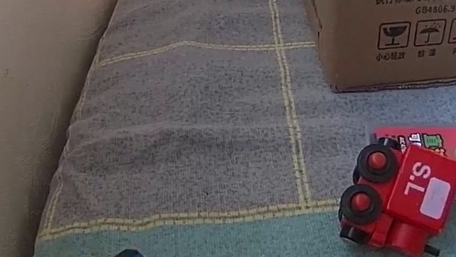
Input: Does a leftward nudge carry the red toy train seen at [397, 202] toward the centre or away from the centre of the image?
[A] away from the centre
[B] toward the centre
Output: [B]
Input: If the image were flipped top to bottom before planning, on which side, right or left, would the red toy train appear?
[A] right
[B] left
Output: [A]
